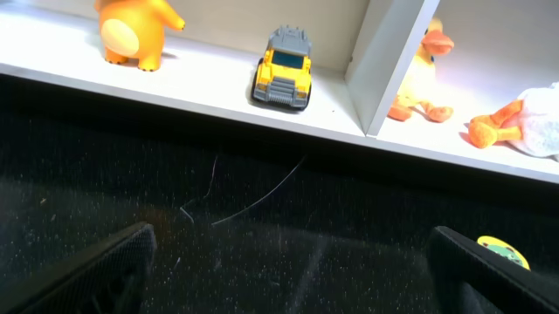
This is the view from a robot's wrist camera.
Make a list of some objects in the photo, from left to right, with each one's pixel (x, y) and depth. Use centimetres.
1. orange dinosaur toy: [134, 29], 28.8 cm
2. yellow toy truck: [282, 76], 27.7 cm
3. yellow plush duck: [418, 86], 34.5 cm
4. round yellow green disc: [500, 247], 34.2 cm
5. white plush toy: [530, 123], 30.9 cm

